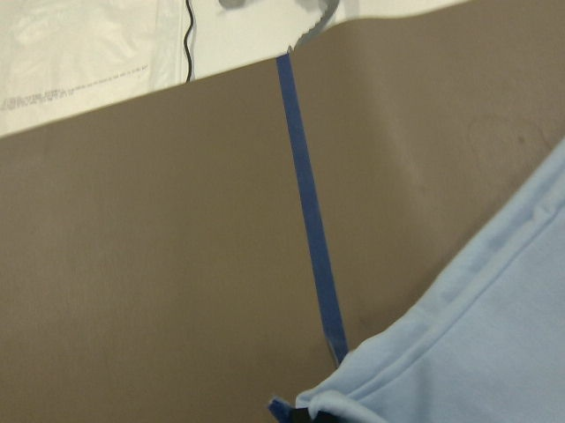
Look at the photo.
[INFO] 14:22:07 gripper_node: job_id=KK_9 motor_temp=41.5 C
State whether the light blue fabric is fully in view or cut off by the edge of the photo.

The light blue fabric is cut off by the edge of the photo.

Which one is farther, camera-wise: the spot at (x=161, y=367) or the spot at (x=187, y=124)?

the spot at (x=187, y=124)

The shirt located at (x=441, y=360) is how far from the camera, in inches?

7.2 inches

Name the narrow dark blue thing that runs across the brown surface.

A strip of blue tape

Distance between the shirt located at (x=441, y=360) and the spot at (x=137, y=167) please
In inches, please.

8.7 inches

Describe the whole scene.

A brown sheet covers most of the view, with a dark blue strip running across it. Light blue fabric lies over the lower right corner. Along the top, beyond the sheet's edge, there is a pale surface with a thin black cord and what looks like a clear plastic bag.

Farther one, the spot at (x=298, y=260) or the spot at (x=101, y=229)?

the spot at (x=101, y=229)

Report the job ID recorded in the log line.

The job ID is KK_9.

